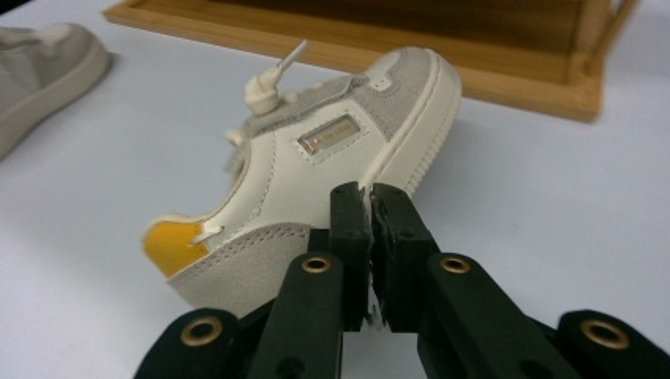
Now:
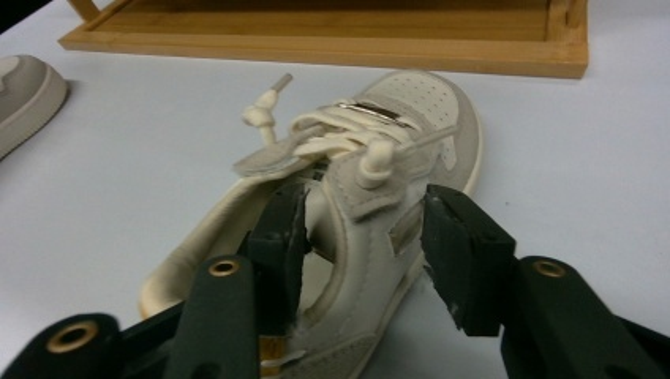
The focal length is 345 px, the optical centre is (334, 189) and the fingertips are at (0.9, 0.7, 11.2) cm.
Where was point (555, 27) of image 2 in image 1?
[575, 74]
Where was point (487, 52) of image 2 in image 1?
[511, 88]
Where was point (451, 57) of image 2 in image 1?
[477, 87]
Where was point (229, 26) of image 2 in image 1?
[270, 23]
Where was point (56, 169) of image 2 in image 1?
[96, 136]
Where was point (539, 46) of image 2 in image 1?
[559, 89]
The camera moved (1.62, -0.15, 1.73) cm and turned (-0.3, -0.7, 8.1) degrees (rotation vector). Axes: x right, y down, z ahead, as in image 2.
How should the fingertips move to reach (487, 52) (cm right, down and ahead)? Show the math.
In image 1: (511, 88)
Lens distortion: small
With the camera's turn undone = (511, 88) rotated by (0.3, 0.7, -8.1) degrees = (500, 61)
Parallax in x = 500 - 487 = 13 px
Pixels from centre = 500 - 334 = 166 px
Depth = (focal length * move right - pixels from centre * move ahead) / parallax = (345 * 1.62 - 166 * 1.73) / 13 = (558.9 - 287.18) / 13 = 271.72 / 13 = 20.9 cm
Right of the camera = (x - centre x) * depth / focal length = (487 - 334) * 20.9 / 345 = 9.3 cm
Down from the camera = (y - centre y) * depth / focal length = (52 - 189) * 20.9 / 345 = -8.3 cm
Offset = (right, down, depth) - fingertips = (9.3, -8.3, 20.9) - (0.9, 0.7, 11.2) = (8.4, -9.0, 9.7) cm
If I closed now, would that point be between the fingertips? no
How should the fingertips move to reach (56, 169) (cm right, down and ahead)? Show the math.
In image 1: (96, 136)
Lens distortion: small
With the camera's turn undone = (96, 136) rotated by (0.3, 0.7, -8.1) degrees = (97, 168)
Parallax in x = 97 - 56 = 41 px
Pixels from centre = 97 - 334 = -237 px
Depth = (focal length * move right - pixels from centre * move ahead) / parallax = (345 * 1.62 - (-237) * 1.73) / 41 = (558.9 - (-410.01)) / 41 = 968.91 / 41 = 23.6 cm
Right of the camera ≈ -19.3 cm
Down from the camera ≈ -1.3 cm
Offset = (right, down, depth) - fingertips = (-19.3, -1.3, 23.6) - (0.9, 0.7, 11.2) = (-20.2, -2.0, 12.4) cm
If I closed now, would that point be between the fingertips? no
